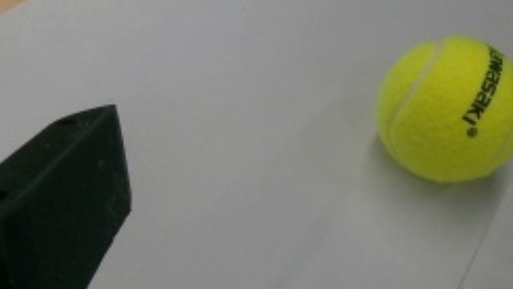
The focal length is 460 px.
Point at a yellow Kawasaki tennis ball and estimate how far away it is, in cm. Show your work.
Location: (453, 99)
Endpoints: (453, 36), (453, 181)
Size in pixels = 181 - 36 = 145 px
Real size ~ 6.3 cm
Depth = focal length * real size / size in pixels = 460 * 6.3 / 145 = 20.0 cm
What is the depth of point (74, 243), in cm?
7.7
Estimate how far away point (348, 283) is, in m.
0.20
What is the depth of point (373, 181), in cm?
22.7
